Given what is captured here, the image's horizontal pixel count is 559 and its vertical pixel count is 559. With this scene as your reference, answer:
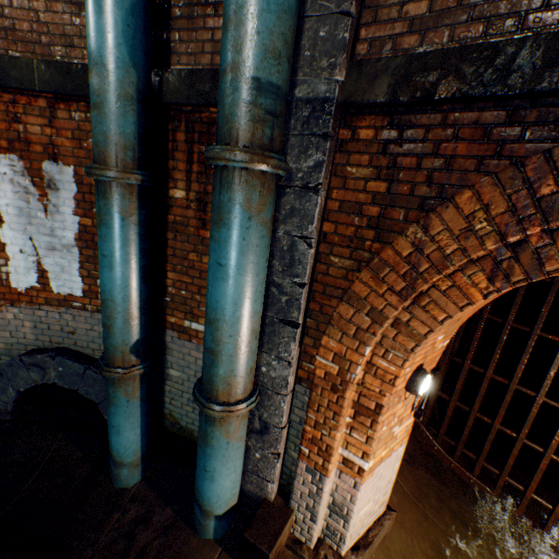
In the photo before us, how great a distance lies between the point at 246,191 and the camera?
6.73 feet

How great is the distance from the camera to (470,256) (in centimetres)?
178

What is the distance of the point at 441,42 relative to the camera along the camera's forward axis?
1.79 meters

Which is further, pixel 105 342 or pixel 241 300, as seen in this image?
pixel 105 342

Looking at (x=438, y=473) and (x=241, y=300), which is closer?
(x=241, y=300)

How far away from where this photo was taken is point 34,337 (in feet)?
12.4

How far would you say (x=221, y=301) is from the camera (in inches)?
90.8

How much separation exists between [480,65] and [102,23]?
2663 millimetres

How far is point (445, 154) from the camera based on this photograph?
1.88 meters

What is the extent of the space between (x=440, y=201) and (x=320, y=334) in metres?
1.46

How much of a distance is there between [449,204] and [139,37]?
8.87ft

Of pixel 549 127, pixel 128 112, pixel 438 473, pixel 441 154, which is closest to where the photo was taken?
pixel 549 127

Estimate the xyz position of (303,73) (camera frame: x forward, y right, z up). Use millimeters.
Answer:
(2074, 178, 1526)

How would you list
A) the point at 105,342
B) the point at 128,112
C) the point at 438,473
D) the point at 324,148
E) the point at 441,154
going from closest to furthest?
the point at 441,154 < the point at 324,148 < the point at 128,112 < the point at 105,342 < the point at 438,473

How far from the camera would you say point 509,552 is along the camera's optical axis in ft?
12.3

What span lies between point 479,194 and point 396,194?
0.53 meters

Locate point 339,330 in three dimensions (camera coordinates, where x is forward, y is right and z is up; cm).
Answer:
(237, 51, -43)

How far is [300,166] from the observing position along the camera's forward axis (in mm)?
2221

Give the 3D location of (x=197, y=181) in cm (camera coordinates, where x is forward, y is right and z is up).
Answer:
(285, -83, 100)

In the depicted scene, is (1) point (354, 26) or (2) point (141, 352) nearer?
(1) point (354, 26)

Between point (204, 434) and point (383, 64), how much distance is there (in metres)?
3.43

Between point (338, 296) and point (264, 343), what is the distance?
0.86 metres

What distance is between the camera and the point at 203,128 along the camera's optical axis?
2.71 meters
